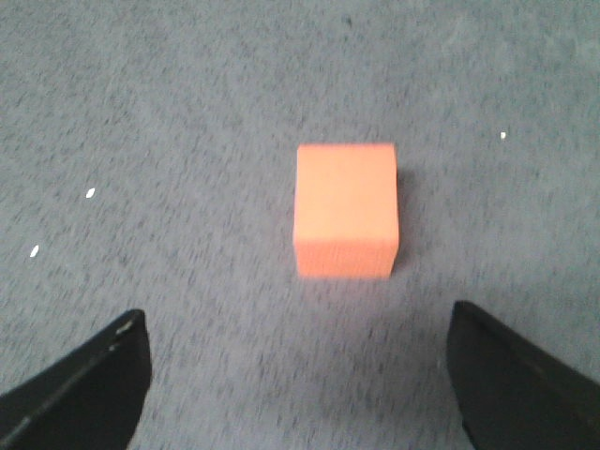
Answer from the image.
### With respect to the gripper, is the orange foam cube located on the left or on the right?
Right

### How much does the wrist need to advance for the fingertips to be even with the orange foam cube? Use cm.
Approximately 14.6 centimeters

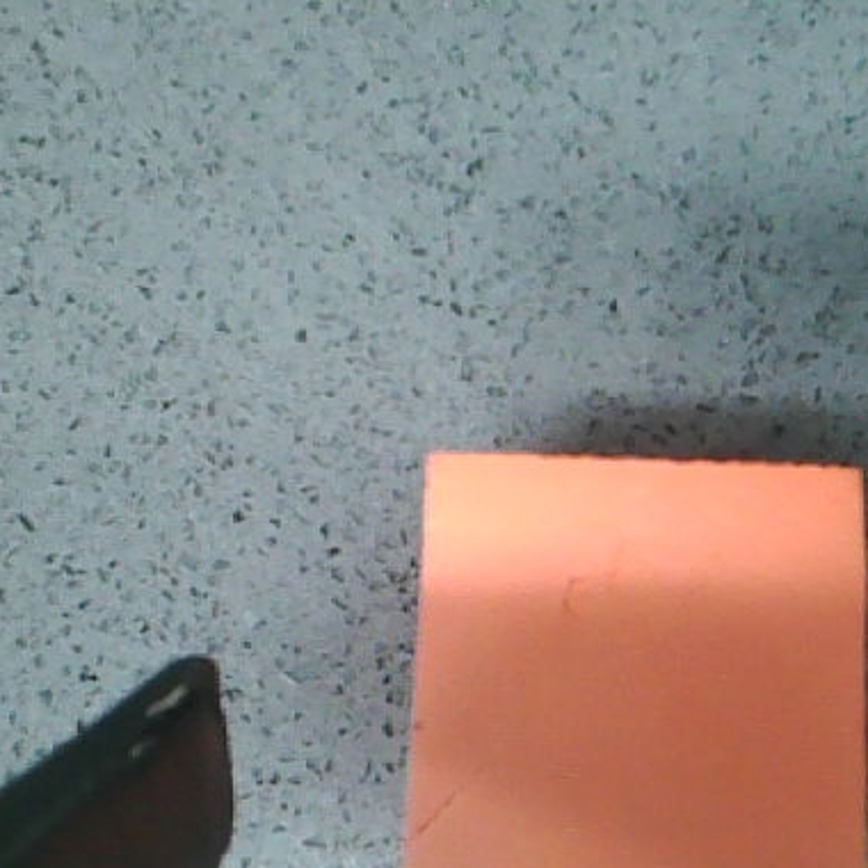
### How much does the wrist need to advance for the fingertips to be even with the orange cube? Use cm.
Approximately 2.6 centimeters

